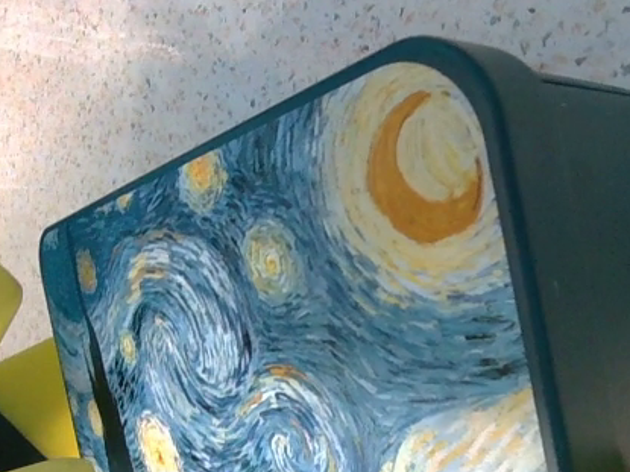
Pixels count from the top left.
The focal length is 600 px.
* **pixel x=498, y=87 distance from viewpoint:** 3 inches
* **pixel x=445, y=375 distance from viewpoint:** 3 inches
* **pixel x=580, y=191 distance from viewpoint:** 3 inches
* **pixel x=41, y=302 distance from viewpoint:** 17 inches
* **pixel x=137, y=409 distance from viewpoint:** 6 inches
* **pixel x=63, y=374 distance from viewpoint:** 8 inches
